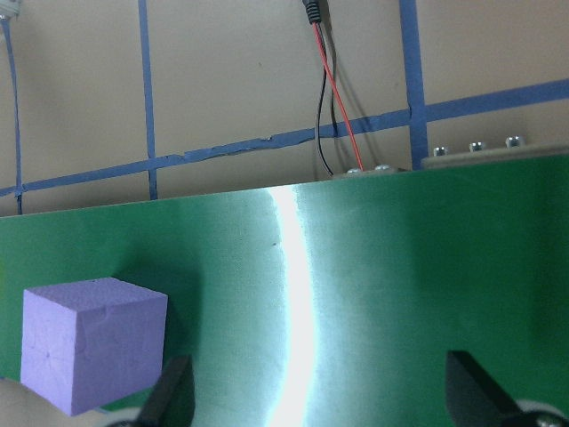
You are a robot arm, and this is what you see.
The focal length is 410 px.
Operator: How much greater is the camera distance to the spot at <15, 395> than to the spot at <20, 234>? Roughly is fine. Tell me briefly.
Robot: 16 cm.
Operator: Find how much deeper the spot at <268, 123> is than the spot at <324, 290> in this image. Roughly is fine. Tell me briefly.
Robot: Roughly 10 cm.
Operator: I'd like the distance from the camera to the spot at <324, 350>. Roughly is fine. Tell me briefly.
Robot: Close to 21 cm.
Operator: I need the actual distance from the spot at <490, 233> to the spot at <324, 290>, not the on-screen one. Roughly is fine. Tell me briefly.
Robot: Straight line: 8 cm.
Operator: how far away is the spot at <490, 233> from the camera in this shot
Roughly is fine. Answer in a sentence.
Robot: That's 17 cm.
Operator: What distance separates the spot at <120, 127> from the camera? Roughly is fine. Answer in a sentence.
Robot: It's about 40 cm away.
